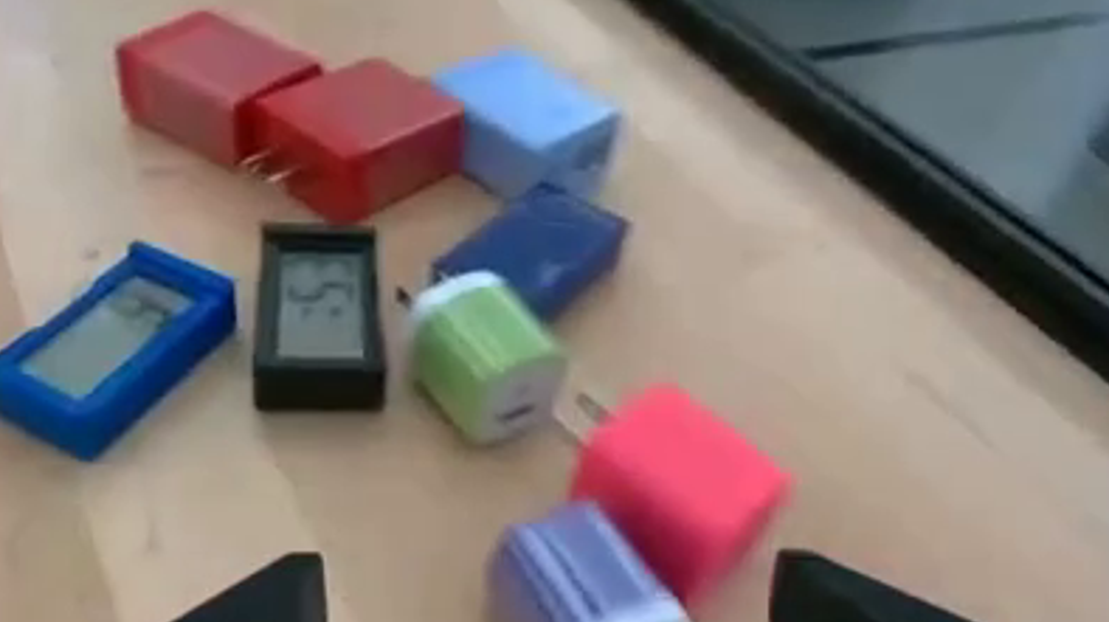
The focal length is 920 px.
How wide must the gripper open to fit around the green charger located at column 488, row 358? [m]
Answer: My estimate is 0.046 meters.
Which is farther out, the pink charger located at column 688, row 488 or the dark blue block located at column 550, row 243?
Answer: the dark blue block
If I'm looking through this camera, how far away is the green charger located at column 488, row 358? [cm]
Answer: 22.4 centimeters or so.
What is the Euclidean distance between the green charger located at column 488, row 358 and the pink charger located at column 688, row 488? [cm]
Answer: About 5.9 centimeters.
